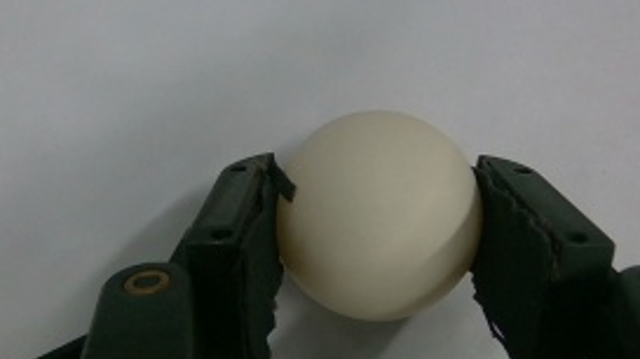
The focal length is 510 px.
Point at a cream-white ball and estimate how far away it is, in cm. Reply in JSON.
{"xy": [378, 217], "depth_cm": 7.5}
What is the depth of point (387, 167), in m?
0.077
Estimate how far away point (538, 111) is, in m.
0.137
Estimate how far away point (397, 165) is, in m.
0.078
